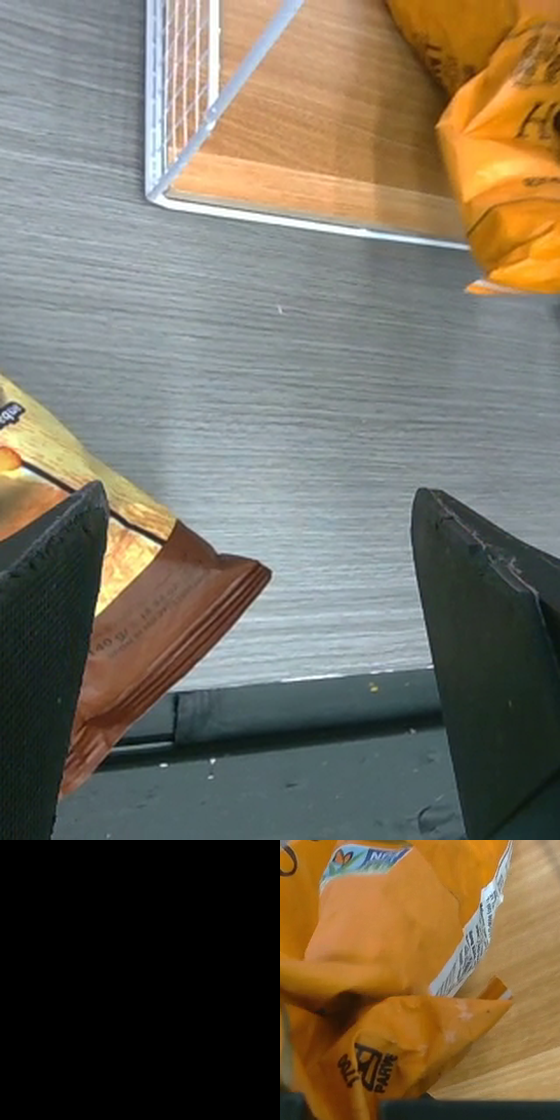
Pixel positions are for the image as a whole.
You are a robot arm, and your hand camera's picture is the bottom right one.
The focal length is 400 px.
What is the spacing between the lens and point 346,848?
4.72 inches

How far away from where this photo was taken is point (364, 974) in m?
0.095

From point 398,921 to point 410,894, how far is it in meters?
0.011

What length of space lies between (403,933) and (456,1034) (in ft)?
0.099

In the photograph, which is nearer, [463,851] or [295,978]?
[295,978]

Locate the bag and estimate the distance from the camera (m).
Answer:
(364, 944), 0.102 m

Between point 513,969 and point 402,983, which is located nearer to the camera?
point 402,983

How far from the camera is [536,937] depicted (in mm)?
190

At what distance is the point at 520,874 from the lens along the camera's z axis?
0.661ft

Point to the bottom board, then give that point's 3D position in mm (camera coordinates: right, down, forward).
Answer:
[549,984], at (55, 2, 183)

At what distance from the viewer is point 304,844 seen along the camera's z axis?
132 millimetres

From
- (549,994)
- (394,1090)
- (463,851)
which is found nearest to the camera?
(394,1090)

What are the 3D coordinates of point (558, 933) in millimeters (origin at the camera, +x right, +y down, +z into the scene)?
(60, -20, 187)

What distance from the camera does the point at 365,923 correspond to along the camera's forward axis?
105 millimetres

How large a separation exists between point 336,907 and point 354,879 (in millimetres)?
10

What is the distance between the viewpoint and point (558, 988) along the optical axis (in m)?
0.181

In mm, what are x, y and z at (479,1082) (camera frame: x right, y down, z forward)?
(26, 46, 183)

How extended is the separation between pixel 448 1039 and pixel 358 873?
53mm

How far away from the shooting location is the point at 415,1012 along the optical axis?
96mm
